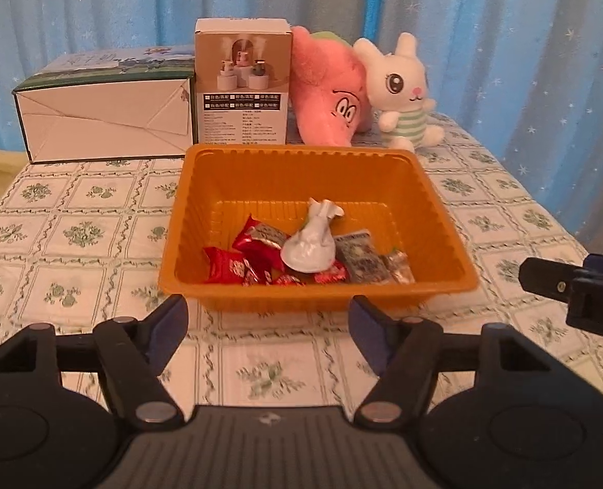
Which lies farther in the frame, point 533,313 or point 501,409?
point 533,313

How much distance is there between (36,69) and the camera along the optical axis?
2.522 ft

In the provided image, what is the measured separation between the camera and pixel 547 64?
27.52 inches

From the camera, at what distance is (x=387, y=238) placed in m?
0.443

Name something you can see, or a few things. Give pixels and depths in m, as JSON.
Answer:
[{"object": "orange plastic tray", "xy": [295, 172], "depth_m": 0.450}, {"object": "white rabbit plush", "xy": [403, 94], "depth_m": 0.525}, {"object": "upright product box", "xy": [243, 84], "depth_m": 0.503}, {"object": "patterned tablecloth", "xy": [73, 254], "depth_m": 0.371}, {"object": "pink plush", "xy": [331, 89], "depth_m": 0.544}, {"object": "white pouch", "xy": [313, 241], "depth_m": 0.385}]

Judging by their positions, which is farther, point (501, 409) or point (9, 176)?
point (9, 176)

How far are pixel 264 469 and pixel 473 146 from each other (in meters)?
0.722

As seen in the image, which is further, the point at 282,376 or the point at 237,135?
the point at 237,135

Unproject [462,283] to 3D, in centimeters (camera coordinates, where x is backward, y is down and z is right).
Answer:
(-32.1, 3.7, 14.3)

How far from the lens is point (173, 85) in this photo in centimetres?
46.3

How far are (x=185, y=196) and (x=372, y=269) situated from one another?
0.197 metres

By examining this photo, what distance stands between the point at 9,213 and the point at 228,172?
0.999ft

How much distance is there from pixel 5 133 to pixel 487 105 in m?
1.385

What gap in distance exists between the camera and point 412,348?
88mm

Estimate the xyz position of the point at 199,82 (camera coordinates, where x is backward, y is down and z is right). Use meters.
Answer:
(-0.488, -0.224, -0.141)

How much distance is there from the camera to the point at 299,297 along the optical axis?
296mm

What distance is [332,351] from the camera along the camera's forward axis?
33.2 cm

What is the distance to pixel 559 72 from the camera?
2.259 feet
